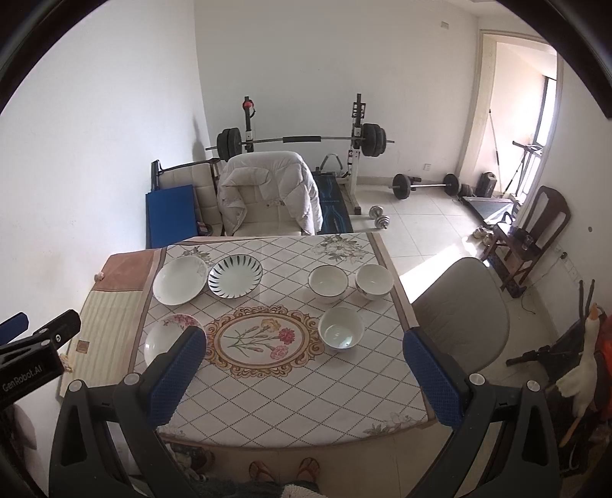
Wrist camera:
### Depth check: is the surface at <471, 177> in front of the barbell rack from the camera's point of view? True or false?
false

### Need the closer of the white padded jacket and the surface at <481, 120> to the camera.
the white padded jacket

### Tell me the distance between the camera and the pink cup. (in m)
I can't find the pink cup in this picture.

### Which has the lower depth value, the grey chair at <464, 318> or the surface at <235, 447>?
the surface at <235, 447>

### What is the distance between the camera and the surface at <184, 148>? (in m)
1.60 m

